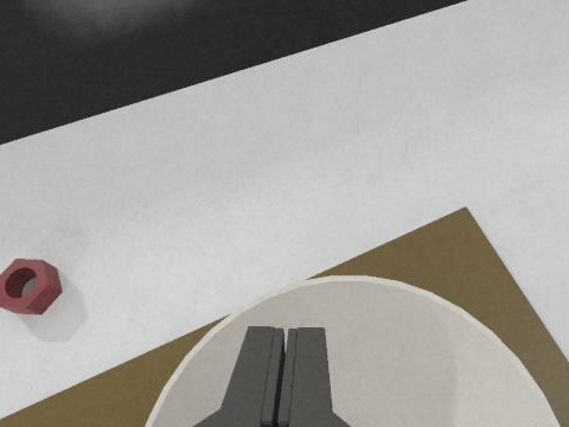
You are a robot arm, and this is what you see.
### Is the nut less than 100 mm from where the fingers end? True or false?
False

### Is point <523, 121> less than 100 mm from where the fingers end? True or false?
False

